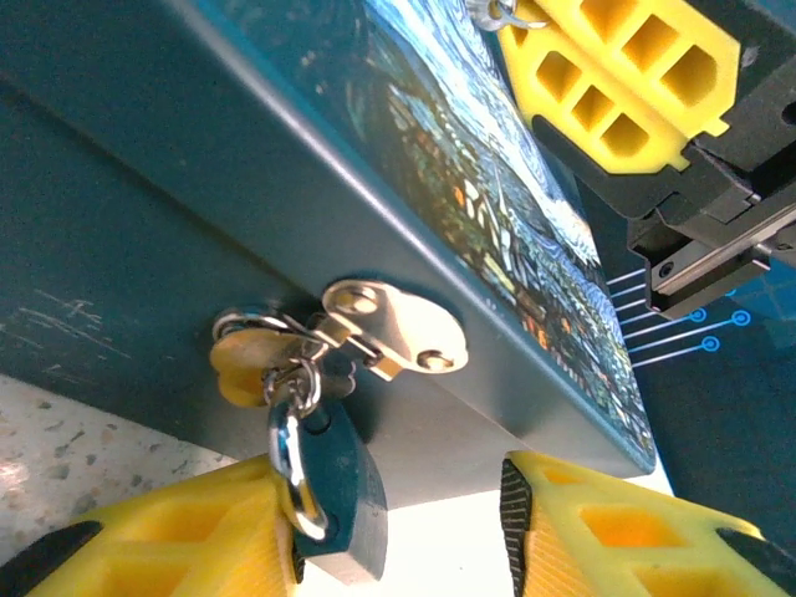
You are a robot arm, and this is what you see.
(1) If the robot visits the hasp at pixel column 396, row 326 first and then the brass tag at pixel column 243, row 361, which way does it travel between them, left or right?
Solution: Left
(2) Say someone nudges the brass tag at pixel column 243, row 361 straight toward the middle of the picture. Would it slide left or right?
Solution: Right
